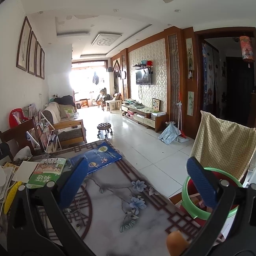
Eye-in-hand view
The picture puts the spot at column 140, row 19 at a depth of 161 centimetres.
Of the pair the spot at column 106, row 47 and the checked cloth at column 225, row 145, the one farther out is the spot at column 106, row 47.
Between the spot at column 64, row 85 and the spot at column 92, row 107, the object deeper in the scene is the spot at column 92, row 107.
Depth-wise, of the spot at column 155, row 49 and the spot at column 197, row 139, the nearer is the spot at column 197, row 139.
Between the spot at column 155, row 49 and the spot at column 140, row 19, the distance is 104 centimetres.
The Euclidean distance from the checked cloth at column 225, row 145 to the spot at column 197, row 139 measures 19 centimetres.
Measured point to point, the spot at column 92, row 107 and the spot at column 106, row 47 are 287 centimetres apart.
